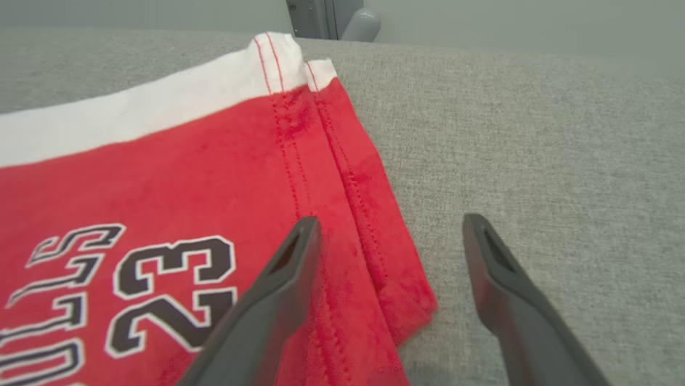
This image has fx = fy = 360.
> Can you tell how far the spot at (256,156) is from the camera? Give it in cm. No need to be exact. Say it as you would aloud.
sixteen centimetres
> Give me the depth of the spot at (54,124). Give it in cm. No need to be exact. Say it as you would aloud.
eighteen centimetres
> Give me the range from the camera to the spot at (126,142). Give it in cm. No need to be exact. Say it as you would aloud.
eighteen centimetres
